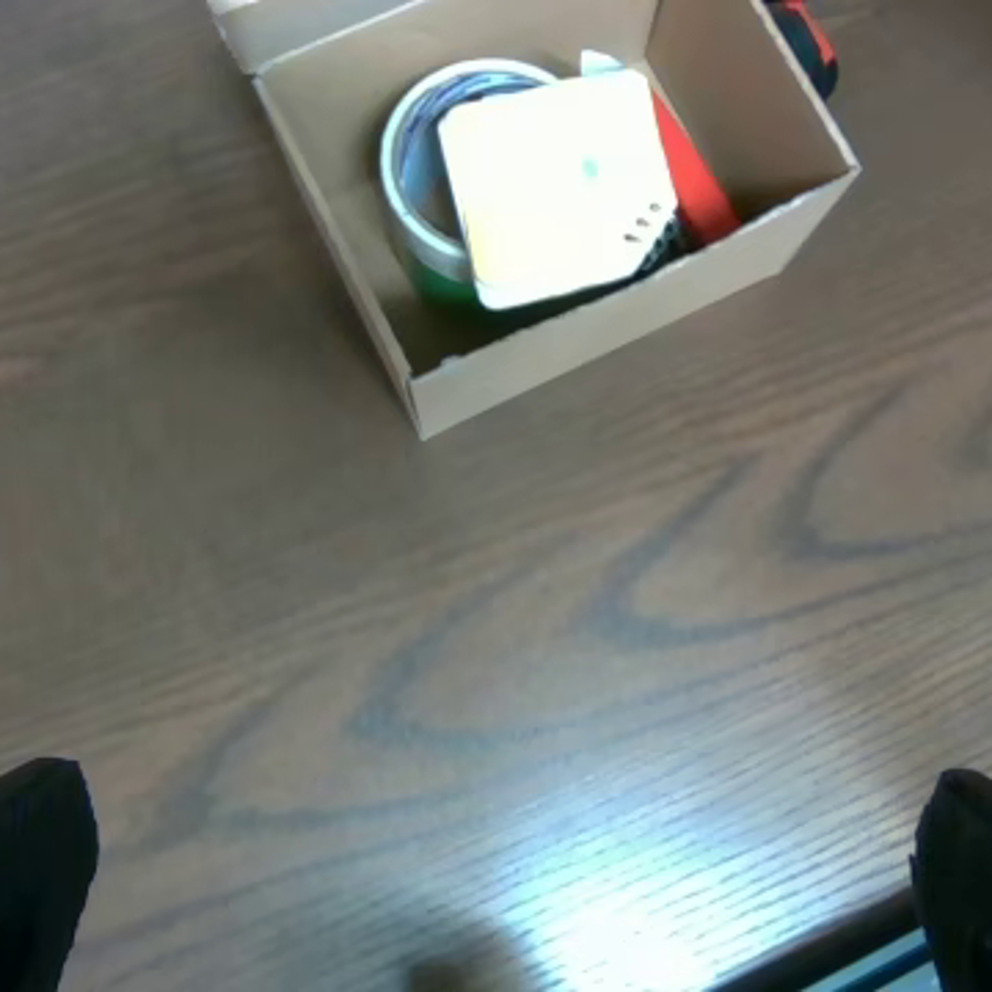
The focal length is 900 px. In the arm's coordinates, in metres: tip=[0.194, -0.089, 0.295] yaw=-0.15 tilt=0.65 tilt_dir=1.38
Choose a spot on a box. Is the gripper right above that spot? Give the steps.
Box: at (332, 53)
Spot straight below the gripper: (476, 704)
Gap right in the picture ≈ -0.060 m
Gap up in the picture ≈ 0.250 m
Picture right, in the arm's axes = (cos(yaw), sin(yaw)) = (cos(-0.15), sin(-0.15)) = (0.989, -0.149)
Picture up, in the arm's axes = (-sin(yaw), cos(yaw)) = (0.149, 0.989)
Move = gap right × picture right + gap up × picture up = -0.060 × (0.989, -0.149) + 0.250 × (0.149, 0.989) = (-0.022, 0.256) m
New position = tip + move = (0.194, -0.089) + (-0.022, 0.256) = (0.172, 0.167) m
Distance to move = √((-0.022)² + 0.256²) = 0.257 m
Lined up (within 0.02 m)? 0.257 ≥ 0.02, so no
